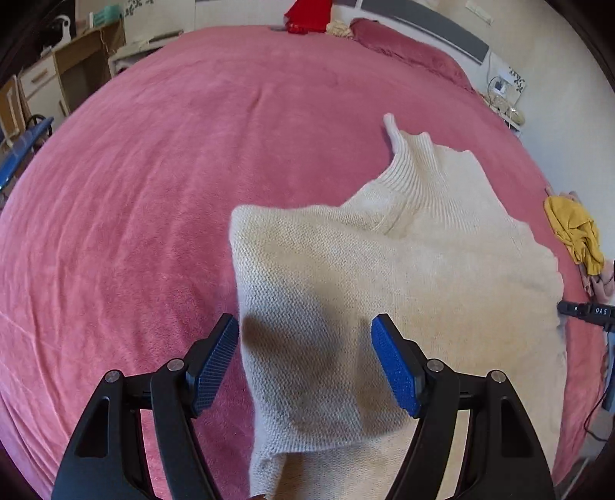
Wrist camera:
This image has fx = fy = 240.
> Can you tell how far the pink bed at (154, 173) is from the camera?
7.7 inches.
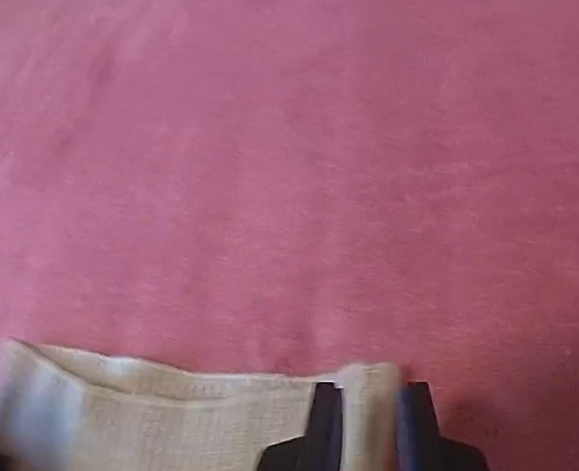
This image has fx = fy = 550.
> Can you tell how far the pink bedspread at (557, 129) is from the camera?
7.5 inches.
